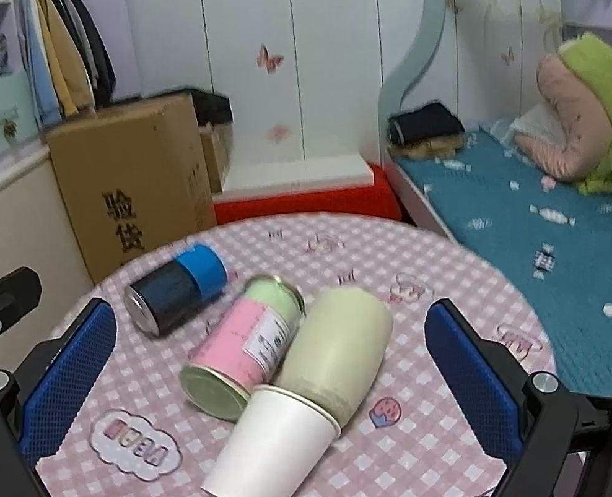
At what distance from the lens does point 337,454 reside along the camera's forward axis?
0.27m

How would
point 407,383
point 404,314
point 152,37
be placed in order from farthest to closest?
point 152,37, point 404,314, point 407,383

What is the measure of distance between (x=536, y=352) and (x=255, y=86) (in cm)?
157.7

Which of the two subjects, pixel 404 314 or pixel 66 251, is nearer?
pixel 404 314

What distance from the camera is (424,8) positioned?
1.42 meters

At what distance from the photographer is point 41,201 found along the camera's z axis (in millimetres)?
965

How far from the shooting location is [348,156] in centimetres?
172.0

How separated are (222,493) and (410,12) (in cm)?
181.2

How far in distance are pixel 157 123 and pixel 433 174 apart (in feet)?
3.23

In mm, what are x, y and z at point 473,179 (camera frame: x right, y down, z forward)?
(625, -235, 1308)

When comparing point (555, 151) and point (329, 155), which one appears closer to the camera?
point (555, 151)

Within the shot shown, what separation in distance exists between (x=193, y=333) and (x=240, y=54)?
4.781 feet

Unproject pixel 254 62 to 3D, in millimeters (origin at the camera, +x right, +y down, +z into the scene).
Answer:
(-216, -813, 1527)

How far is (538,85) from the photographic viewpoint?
1.33 m

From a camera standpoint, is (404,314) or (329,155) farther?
(329,155)

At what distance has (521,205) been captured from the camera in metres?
1.11

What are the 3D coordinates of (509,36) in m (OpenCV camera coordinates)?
(1.050, -0.997, 1.495)

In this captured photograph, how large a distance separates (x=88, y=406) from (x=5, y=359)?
73.0 centimetres

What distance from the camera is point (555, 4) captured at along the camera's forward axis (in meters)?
1.39

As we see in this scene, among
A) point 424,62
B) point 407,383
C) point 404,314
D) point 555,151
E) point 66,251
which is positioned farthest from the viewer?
point 424,62

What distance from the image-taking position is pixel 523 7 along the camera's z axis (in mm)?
1410

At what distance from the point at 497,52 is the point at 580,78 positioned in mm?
579

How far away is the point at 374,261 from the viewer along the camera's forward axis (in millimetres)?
487
